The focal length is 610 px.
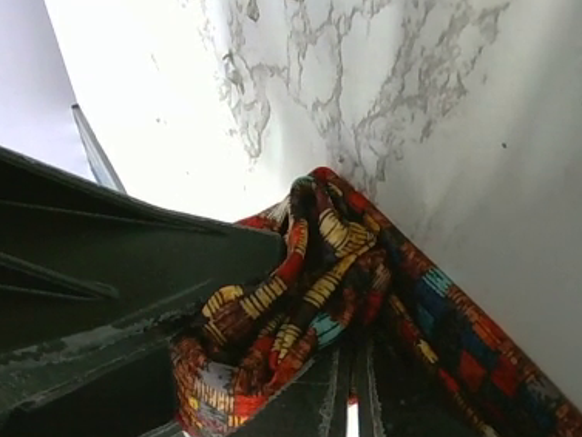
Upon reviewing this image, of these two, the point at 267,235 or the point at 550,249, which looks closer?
the point at 550,249

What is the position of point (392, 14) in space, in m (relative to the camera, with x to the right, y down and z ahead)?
(0.017, -0.034, 0.102)

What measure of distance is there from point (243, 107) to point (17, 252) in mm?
83

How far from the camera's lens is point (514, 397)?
0.10 m

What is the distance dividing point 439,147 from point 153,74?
206 mm

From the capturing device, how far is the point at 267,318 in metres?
0.12

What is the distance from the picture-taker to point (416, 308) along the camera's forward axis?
12.0 cm

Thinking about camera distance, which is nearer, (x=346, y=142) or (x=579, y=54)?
(x=579, y=54)

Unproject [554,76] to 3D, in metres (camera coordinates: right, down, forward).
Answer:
(0.034, -0.018, 0.074)

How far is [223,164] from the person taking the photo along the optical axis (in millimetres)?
230

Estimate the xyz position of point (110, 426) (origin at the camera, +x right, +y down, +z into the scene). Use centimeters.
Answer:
(-4.0, 4.7, 13.8)

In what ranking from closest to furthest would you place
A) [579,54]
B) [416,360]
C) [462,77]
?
[579,54], [462,77], [416,360]

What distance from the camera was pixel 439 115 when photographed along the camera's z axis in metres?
0.10

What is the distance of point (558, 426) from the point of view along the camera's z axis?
0.09 meters

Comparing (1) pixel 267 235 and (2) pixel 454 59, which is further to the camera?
(1) pixel 267 235

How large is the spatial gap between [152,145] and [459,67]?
0.28 m

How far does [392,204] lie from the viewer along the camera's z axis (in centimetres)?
12.4

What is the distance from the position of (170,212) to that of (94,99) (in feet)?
1.29

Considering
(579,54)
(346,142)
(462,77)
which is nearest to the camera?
(579,54)

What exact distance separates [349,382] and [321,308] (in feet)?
0.05

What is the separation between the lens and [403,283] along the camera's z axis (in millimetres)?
123

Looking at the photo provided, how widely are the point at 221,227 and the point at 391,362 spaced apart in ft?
0.16

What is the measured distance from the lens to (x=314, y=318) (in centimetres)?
12.1
